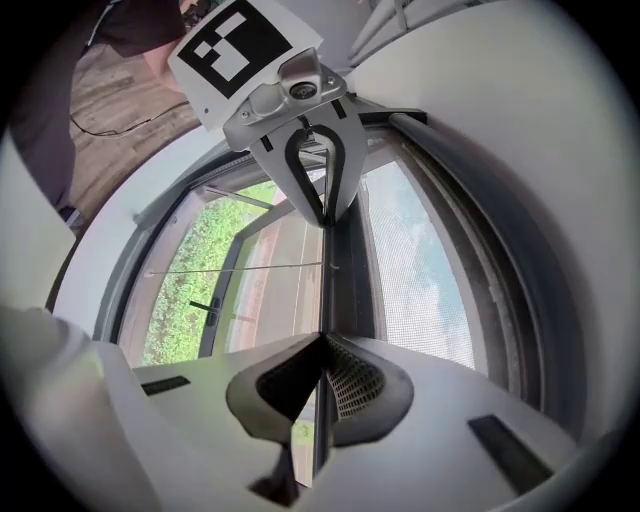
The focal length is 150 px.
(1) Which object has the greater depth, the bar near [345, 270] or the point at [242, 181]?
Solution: point at [242, 181]
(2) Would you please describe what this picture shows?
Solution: A fisheye view shows two pale gripper devices in front of a dark-framed window, with greenery and sky outside and part of a person at the upper left.
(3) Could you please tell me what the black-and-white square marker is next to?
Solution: The marker is next to the gripper at the top of the photo.
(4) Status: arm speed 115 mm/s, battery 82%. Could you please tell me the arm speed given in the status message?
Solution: The arm speed is 115 mm/s.
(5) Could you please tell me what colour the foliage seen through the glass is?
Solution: Bright green.
